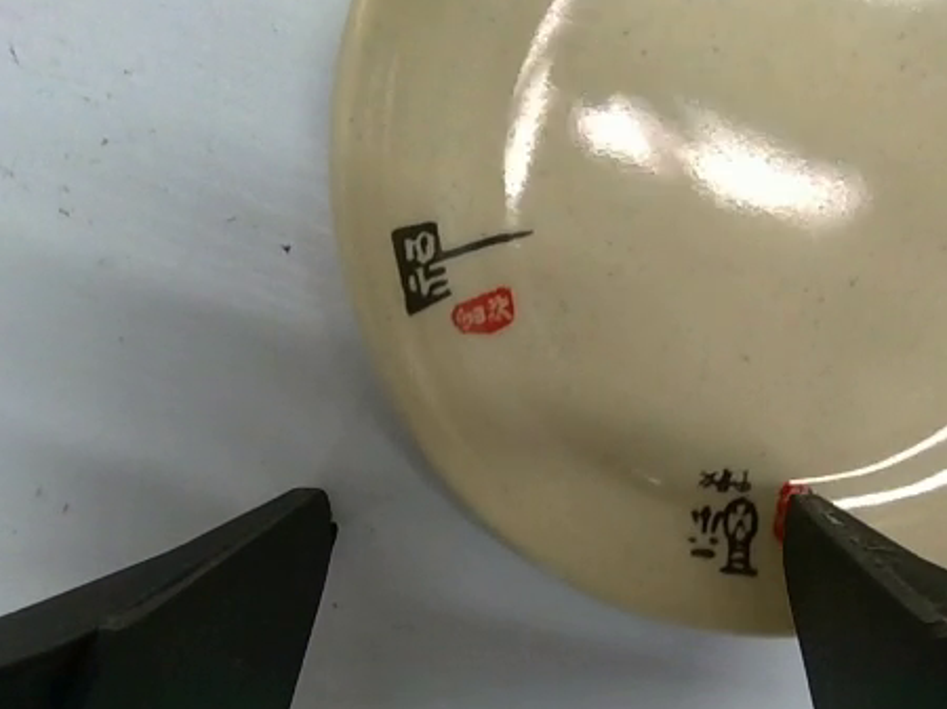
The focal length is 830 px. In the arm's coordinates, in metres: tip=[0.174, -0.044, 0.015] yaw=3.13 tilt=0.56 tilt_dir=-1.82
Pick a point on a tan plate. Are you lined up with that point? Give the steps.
Tan plate: at (727, 198)
Spot straight below the gripper: (552, 511)
Gap right in the image ≈ 0.031 m
Gap up in the image ≈ 0.053 m
Image right, in the arm's axes = (cos(yaw), sin(yaw)) = (cos(3.13), sin(3.13)) = (-1.000, 0.012)
Image up, in the arm's axes = (-sin(yaw), cos(yaw)) = (-0.012, -1.000)
Move = gap right × image right + gap up × image up = 0.031 × (-1.000, 0.012) + 0.053 × (-0.012, -1.000) = (-0.032, -0.053) m
New position = tip + move = (0.174, -0.044) + (-0.032, -0.053) = (0.142, -0.097) m
Distance to move = √((-0.032)² + (-0.053)²) = 0.062 m
Lined up (within 0.02 m)? 0.062 ≥ 0.02, so no
